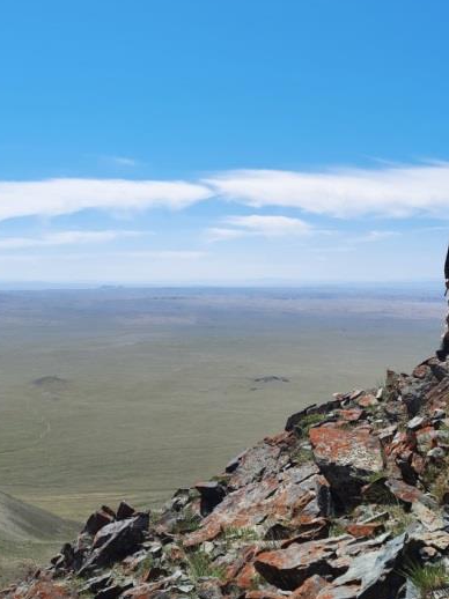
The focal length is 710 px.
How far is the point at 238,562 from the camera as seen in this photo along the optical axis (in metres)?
12.0

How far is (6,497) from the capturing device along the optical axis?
54.7 meters

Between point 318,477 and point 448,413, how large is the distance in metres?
2.76

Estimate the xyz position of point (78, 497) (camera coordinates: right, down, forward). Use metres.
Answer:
(-12.28, 16.51, 65.11)

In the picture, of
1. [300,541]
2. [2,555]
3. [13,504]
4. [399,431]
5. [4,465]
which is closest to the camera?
[300,541]

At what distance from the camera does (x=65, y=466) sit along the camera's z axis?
8219cm

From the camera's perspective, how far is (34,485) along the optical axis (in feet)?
240

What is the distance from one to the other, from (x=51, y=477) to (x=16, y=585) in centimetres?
6161

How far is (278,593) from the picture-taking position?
9427mm

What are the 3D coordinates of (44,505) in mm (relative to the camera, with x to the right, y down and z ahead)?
(-14167, 16067, 61225)

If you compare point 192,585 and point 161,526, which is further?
point 161,526

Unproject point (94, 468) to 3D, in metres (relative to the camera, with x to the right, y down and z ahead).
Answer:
(-13.58, 17.51, 80.37)

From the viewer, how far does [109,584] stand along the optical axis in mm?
14270

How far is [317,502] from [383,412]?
4118 millimetres

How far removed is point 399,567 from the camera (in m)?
8.14

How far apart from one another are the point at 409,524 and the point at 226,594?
3.22 meters

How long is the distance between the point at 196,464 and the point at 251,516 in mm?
67477

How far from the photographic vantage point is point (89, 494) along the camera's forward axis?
66.7 metres

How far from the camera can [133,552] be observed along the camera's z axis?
15.6 metres

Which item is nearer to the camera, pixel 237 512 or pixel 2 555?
pixel 237 512

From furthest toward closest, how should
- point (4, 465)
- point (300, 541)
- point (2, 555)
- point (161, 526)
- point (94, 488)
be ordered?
1. point (4, 465)
2. point (94, 488)
3. point (2, 555)
4. point (161, 526)
5. point (300, 541)

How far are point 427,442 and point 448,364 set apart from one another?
3.94m

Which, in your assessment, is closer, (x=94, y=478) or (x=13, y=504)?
(x=13, y=504)
